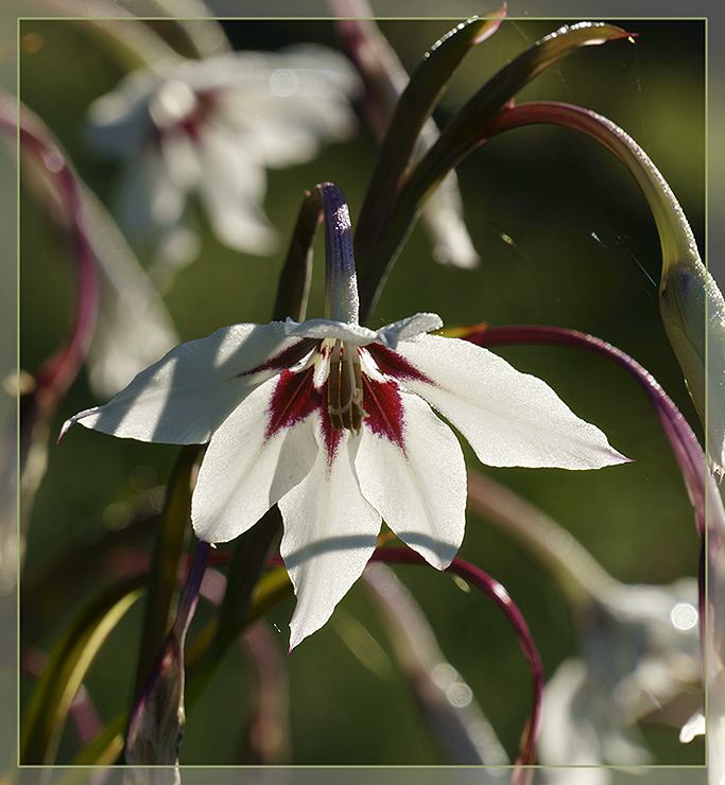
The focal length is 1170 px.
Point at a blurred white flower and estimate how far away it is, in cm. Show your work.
Pixel: (220, 140)
Opposite edges: (120, 195), (351, 68)
Span in pixels = √((351 − 120)² + (195 − 68)²) = 264 px
Actual span ≈ 6.5 cm
Distance from the camera = focal length × actual span / span in pixels = 1170 × 6.5 / 264 = 28.8 cm
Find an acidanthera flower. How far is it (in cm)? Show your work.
Pixel: (343, 430)
Opposite edges: (67, 421), (623, 459)
Span in pixels = √((623 − 67)² + (459 − 421)²) = 557 px
Actual span ≈ 9.3 cm
Distance from the camera = focal length × actual span / span in pixels = 1170 × 9.3 / 557 = 19.5 cm
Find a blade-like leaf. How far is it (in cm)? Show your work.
Pixel: (468, 139)
Opposite edges: (360, 300), (581, 22)
Span in pixels = √((581 − 360)² + (300 − 22)²) = 355 px
Actual span ≈ 6.3 cm
Distance from the camera = focal length × actual span / span in pixels = 1170 × 6.3 / 355 = 20.8 cm
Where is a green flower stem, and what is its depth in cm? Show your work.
Pixel: (677, 264)
Opposite edges: (569, 105), (722, 471)
Span in pixels = √((722 − 569)² + (471 − 105)²) = 397 px
Actual span ≈ 6.6 cm
Distance from the camera = focal length × actual span / span in pixels = 1170 × 6.6 / 397 = 19.5 cm
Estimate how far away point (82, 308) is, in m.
0.257
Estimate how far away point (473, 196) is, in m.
0.249
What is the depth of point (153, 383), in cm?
18.1
